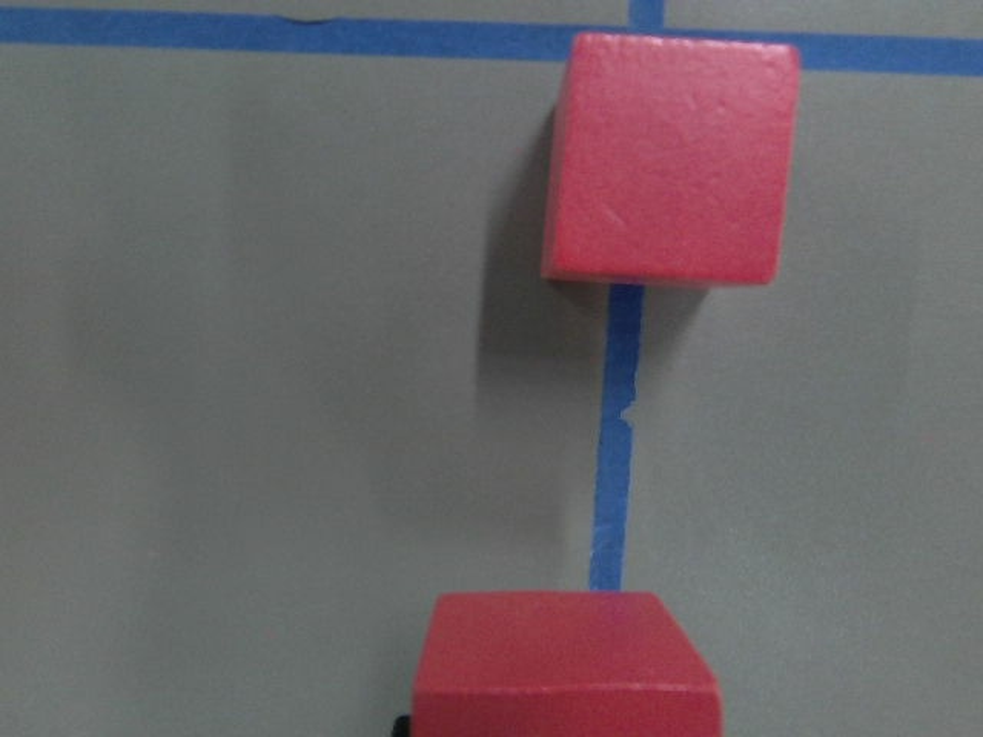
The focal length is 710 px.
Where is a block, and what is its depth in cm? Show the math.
Pixel: (670, 161)
Opposite edges: (663, 282), (679, 39)
Span in pixels = √((679 - 663)² + (282 - 39)²) = 244 px
True span ≈ 5.2 cm
Depth = focal length × true span / span in pixels = 710 × 5.2 / 244 = 15.1 cm
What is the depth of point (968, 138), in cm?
19.8
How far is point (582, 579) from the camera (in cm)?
21.4
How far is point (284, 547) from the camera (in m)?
0.218
